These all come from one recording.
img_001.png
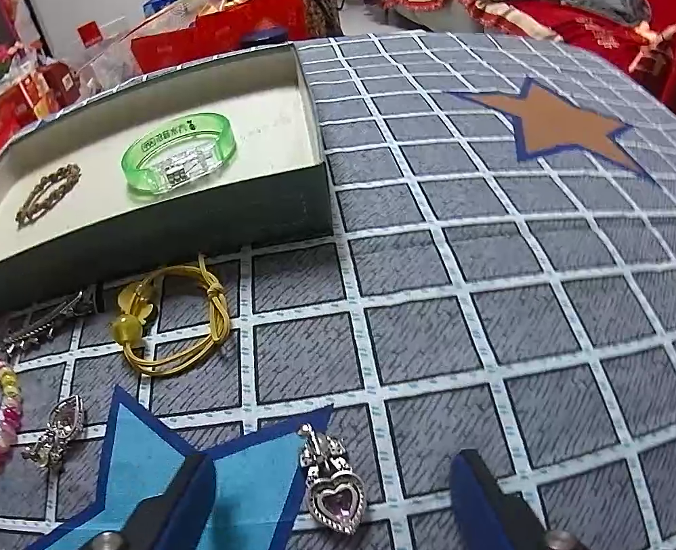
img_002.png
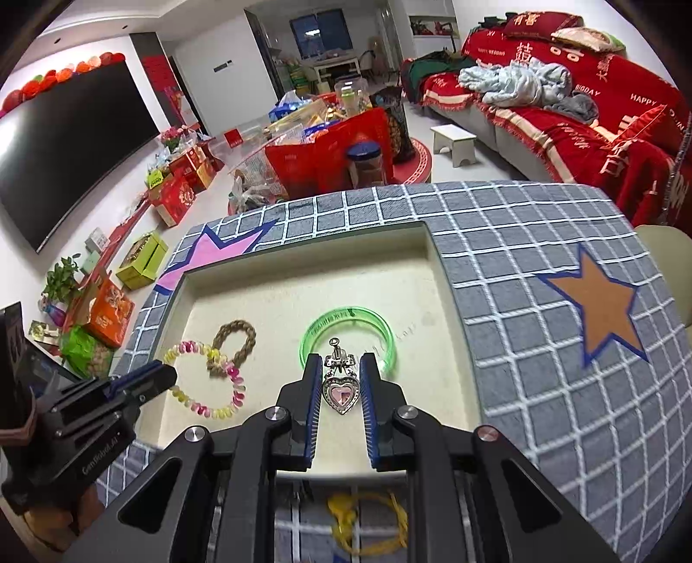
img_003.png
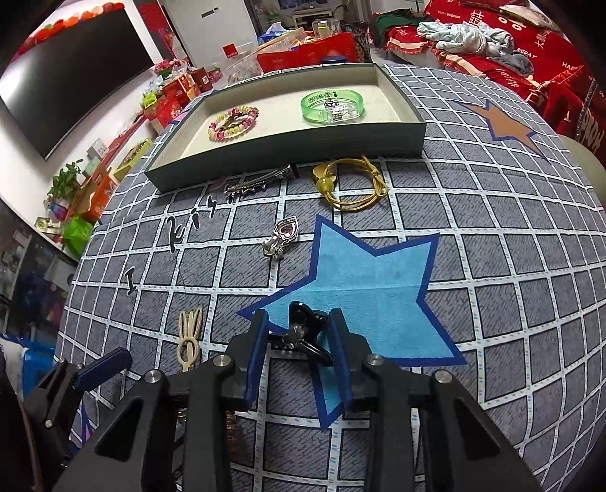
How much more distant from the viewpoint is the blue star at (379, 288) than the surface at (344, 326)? About 1.2 inches
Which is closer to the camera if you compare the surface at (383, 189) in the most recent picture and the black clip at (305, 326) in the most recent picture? The black clip at (305, 326) in the most recent picture
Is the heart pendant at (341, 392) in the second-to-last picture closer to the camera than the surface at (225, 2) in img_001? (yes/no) Yes
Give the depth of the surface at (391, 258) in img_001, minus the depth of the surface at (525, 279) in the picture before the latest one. -1.4 inches
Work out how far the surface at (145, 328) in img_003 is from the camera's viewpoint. About 6.1 inches
